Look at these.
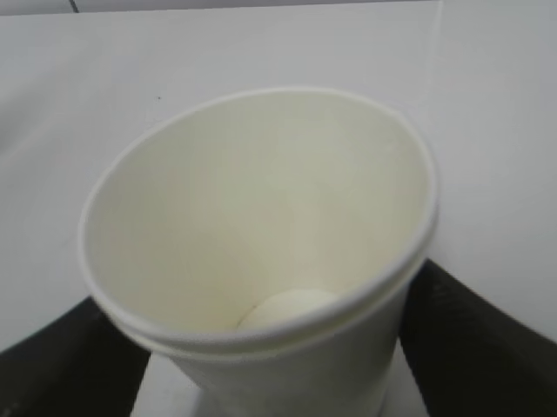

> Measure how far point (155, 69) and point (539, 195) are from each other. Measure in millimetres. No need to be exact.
287 mm
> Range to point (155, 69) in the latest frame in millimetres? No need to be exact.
350 mm
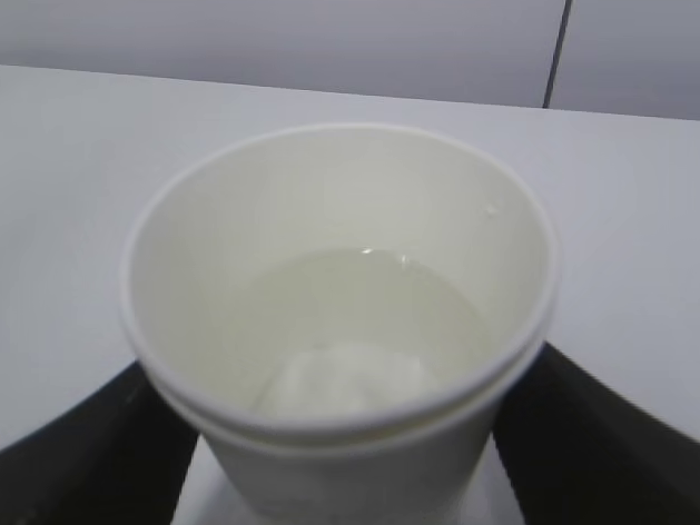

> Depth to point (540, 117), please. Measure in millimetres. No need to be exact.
312 mm
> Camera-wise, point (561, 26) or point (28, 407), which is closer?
Point (28, 407)
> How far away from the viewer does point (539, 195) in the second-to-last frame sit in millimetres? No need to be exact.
188 mm
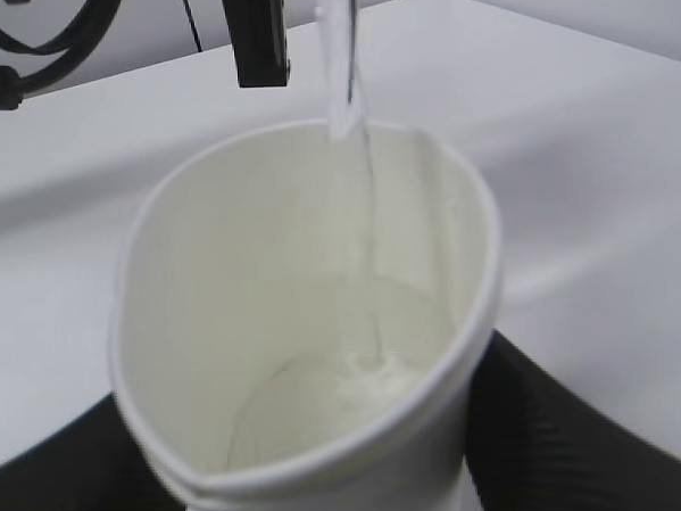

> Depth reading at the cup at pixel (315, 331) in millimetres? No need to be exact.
151 mm
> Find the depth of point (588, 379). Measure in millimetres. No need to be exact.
226 mm
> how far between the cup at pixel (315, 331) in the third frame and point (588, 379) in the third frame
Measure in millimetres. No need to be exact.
132 mm
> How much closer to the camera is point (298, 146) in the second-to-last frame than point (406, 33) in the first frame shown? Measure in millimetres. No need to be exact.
205 mm
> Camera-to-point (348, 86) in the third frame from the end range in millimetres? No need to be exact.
282 mm
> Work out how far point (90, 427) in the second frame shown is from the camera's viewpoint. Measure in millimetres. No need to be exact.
81 mm
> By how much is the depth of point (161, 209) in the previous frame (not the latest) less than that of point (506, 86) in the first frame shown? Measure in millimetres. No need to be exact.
151 mm
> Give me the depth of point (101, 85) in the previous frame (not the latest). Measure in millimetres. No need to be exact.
362 mm
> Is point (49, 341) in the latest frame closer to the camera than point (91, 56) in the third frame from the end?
Yes
